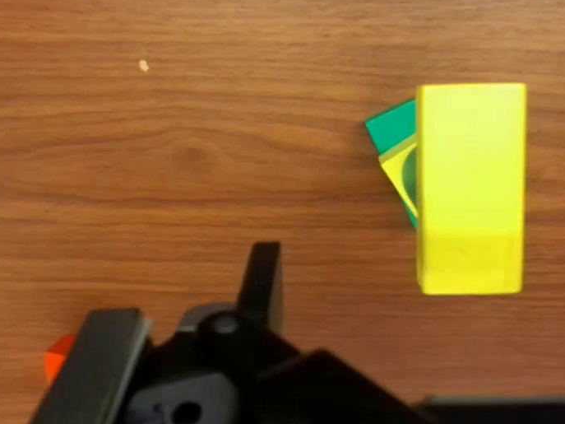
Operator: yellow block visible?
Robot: Yes
